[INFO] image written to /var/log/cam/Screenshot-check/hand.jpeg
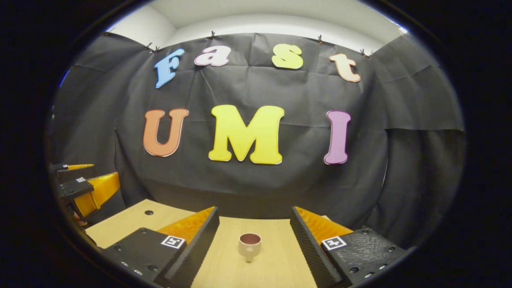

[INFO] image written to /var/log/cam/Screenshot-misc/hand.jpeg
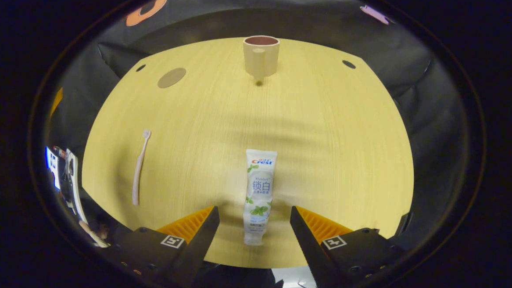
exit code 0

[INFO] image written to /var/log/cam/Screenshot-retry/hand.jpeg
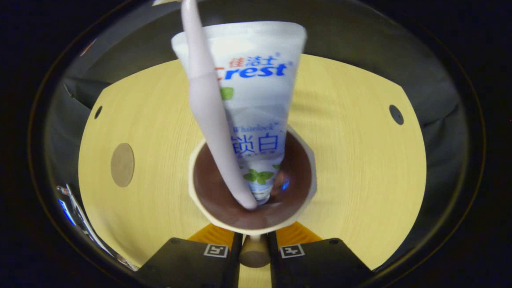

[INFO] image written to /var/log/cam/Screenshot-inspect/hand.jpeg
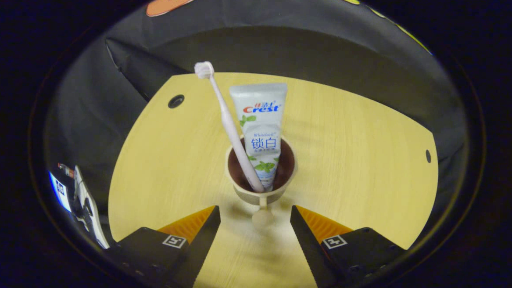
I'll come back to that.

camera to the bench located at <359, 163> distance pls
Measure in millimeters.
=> 309mm.
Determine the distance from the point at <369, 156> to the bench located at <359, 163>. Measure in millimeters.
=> 50mm.
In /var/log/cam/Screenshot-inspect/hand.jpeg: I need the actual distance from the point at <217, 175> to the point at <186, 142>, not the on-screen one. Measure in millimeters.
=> 144mm.
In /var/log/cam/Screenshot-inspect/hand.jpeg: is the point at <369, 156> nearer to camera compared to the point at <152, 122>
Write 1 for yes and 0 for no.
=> 1
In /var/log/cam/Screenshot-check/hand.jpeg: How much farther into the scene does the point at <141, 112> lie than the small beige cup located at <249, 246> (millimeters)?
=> 336mm.
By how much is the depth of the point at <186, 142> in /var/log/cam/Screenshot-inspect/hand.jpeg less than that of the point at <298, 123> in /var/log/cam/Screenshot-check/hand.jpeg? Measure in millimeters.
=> 308mm.
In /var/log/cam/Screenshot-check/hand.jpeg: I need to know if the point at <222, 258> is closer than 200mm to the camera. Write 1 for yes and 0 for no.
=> 0
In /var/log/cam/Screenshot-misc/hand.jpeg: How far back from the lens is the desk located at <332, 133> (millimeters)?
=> 214mm.
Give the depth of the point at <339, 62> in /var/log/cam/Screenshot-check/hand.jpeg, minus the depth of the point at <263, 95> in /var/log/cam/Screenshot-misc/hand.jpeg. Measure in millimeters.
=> 446mm.
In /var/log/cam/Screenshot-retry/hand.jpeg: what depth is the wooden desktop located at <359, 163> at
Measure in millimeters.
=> 205mm.
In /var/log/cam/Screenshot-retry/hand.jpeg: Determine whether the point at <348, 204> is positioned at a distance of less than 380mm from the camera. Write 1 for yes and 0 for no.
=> 1
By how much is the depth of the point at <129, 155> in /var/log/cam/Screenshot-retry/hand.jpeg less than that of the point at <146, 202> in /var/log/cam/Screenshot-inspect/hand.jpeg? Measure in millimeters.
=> 82mm.
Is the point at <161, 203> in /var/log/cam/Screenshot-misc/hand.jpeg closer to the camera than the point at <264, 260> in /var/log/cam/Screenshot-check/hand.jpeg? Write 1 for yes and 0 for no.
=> 1
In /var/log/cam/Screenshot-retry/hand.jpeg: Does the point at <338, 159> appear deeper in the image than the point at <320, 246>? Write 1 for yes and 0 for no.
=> 1
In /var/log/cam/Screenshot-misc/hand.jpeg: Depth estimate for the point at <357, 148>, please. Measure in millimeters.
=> 200mm.
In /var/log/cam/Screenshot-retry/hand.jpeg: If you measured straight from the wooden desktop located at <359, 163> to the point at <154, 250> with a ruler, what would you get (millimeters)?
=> 457mm.
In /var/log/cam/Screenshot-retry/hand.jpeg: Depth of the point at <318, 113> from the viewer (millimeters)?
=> 234mm.
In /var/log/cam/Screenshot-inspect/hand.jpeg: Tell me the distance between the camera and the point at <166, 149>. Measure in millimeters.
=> 362mm.
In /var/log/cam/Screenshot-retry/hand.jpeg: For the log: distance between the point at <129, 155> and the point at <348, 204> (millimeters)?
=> 429mm.
